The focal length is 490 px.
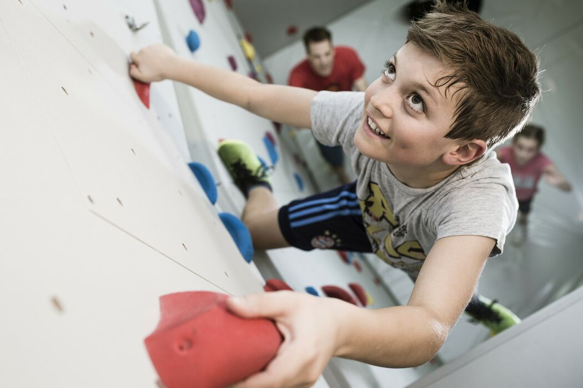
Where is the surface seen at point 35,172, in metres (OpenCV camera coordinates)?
(-0.21, -0.02, 0.39)

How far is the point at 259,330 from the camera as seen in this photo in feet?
1.26

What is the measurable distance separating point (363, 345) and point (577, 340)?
0.44 metres

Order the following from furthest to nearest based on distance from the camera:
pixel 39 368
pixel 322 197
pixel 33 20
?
1. pixel 322 197
2. pixel 33 20
3. pixel 39 368

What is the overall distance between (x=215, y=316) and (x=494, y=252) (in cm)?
51

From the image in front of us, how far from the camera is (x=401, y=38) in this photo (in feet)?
7.66

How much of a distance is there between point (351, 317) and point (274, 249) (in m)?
0.75

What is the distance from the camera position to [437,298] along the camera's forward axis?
577 mm

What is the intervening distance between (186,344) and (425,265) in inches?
14.7

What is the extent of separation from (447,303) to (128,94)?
1.93 feet

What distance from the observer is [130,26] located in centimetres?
97

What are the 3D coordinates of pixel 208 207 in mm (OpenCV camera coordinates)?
(-149, 23, 881)

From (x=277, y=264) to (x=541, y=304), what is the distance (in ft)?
3.96

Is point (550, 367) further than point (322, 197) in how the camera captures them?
No

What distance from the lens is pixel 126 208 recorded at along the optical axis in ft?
1.65

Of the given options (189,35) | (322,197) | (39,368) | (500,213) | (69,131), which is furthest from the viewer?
(189,35)

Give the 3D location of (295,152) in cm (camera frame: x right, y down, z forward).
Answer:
(2, -19, 220)

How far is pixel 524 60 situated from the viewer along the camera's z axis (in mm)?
654

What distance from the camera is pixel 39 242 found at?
352 mm

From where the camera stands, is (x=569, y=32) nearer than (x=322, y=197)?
No

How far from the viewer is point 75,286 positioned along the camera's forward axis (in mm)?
360

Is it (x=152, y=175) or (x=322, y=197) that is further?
(x=322, y=197)

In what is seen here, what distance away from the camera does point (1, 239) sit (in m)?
0.32
